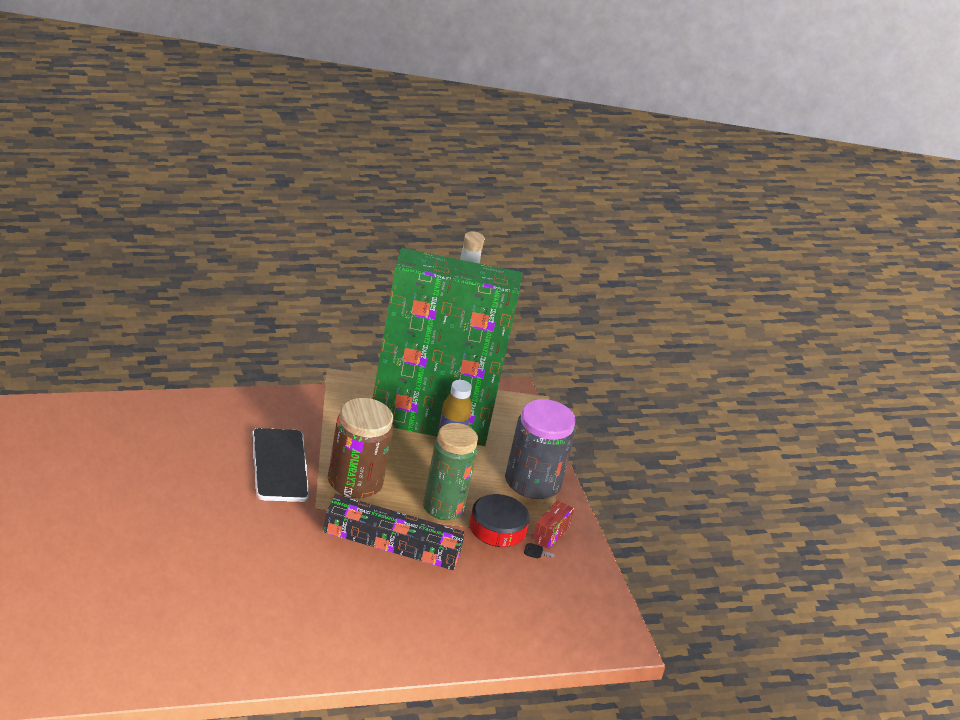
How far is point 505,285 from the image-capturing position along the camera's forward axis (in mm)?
2905

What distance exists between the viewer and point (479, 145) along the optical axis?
5035 millimetres

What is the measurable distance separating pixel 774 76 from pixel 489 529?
2.71 m

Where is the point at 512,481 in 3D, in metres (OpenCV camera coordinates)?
(0.049, 0.183, 2.979)

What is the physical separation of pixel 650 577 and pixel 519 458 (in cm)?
95.2

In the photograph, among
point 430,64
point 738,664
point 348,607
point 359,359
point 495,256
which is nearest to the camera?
point 348,607

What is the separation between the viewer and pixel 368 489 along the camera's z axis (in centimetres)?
290.4

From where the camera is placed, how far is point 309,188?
186.42 inches

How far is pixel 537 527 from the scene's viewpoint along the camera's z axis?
288.8cm

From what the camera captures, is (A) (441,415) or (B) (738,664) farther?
(B) (738,664)

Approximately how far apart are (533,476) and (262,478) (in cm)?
40.1

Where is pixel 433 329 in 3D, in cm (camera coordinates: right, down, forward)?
(-6.9, -4.5, 294.8)

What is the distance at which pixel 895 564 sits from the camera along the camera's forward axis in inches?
156.63

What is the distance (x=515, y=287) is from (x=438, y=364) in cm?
17.9

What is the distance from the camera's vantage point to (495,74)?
207.52 inches

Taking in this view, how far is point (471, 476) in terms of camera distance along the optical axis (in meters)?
2.88

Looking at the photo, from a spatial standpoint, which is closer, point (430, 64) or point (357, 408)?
point (357, 408)

